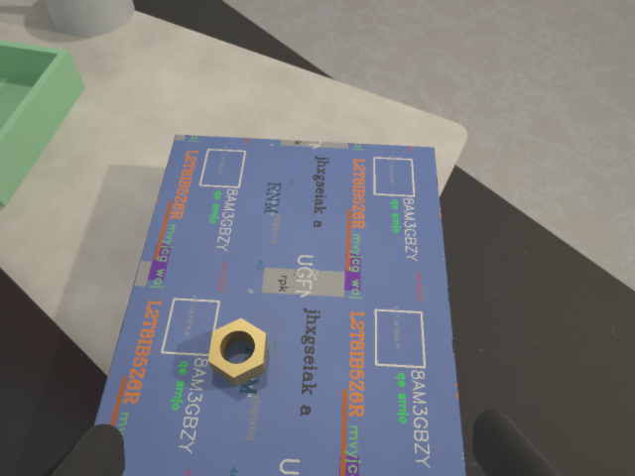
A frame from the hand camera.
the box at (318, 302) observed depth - 27.2 cm
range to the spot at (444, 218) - 35.2 cm
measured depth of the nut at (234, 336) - 25.4 cm
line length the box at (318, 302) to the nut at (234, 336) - 4.8 cm
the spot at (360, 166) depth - 32.5 cm
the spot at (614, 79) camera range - 165.2 cm
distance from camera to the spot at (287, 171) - 32.1 cm
